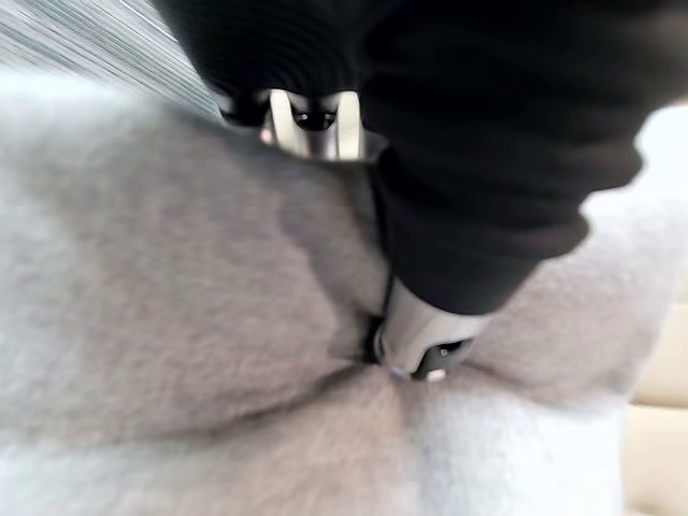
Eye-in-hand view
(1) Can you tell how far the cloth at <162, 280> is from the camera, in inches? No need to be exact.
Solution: about 3 inches
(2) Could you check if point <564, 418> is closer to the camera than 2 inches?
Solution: no
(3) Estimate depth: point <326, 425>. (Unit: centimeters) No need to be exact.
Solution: about 9 centimeters
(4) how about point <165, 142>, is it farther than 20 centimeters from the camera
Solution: no
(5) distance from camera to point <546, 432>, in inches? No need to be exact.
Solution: about 4 inches
